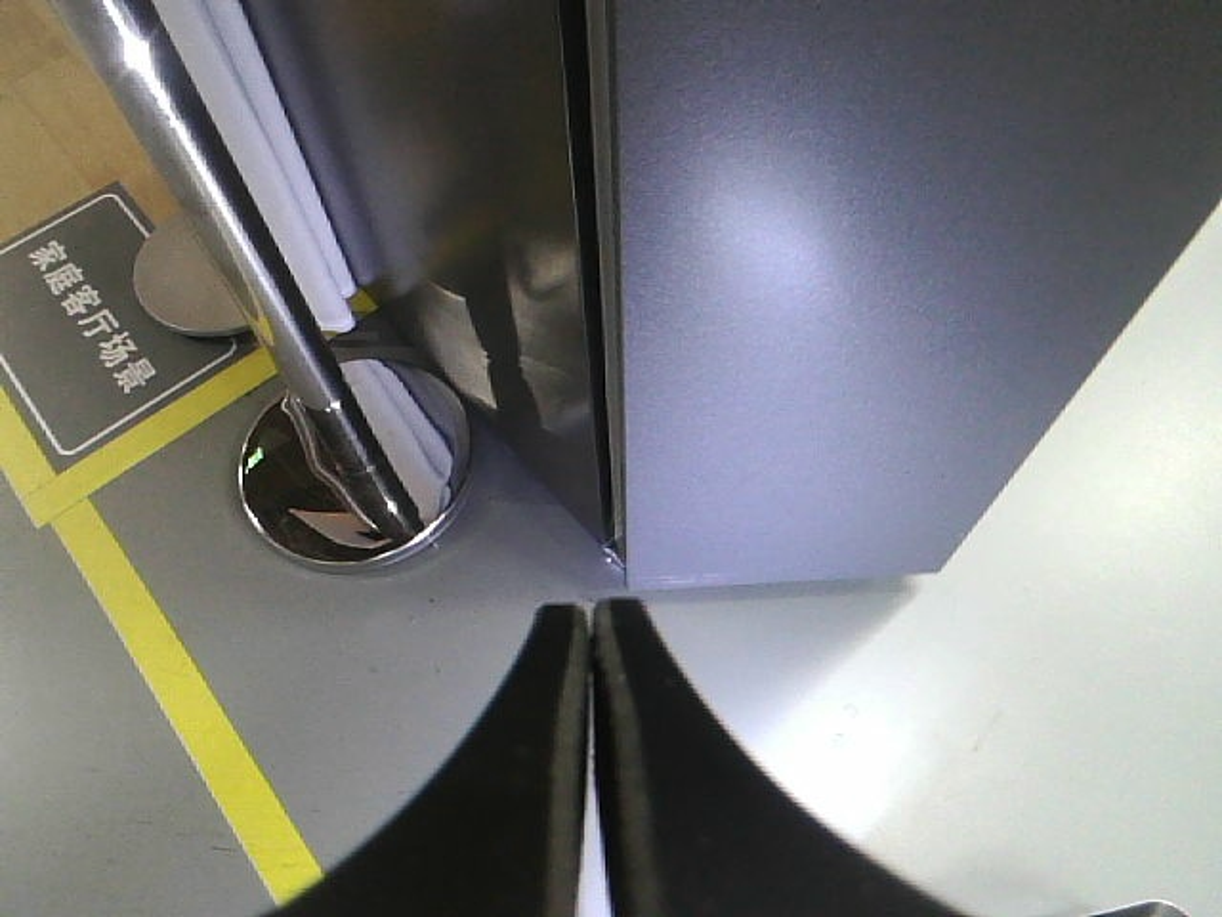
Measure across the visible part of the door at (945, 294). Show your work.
Physical size ≈ 33.6 cm
Opposite edges: (621, 294), (1148, 294)
Apparent size = 1148 − 621 = 527 px
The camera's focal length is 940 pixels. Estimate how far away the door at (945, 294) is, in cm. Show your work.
Depth = focal length × physical size / apparent size = 940 × 33.6 / 527 = 59.9 cm
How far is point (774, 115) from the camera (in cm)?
49.3
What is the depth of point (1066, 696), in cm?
104.3
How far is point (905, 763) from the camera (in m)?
1.03
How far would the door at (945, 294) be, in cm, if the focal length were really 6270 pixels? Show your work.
Depth = focal length × physical size / apparent size = 6270 × 33.6 / 527 = 399.8 cm
